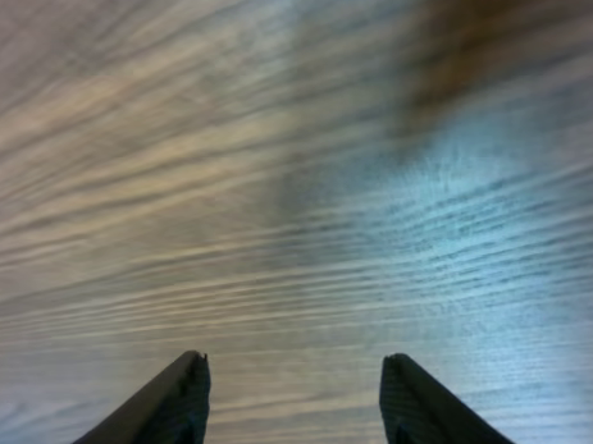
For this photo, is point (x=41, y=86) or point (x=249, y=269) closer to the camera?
Point (x=41, y=86)
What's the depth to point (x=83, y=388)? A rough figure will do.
0.26m
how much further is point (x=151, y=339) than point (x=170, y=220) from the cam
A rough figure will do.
0.05m
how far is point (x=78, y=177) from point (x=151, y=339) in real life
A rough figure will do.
0.09m
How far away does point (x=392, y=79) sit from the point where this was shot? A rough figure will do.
0.10m
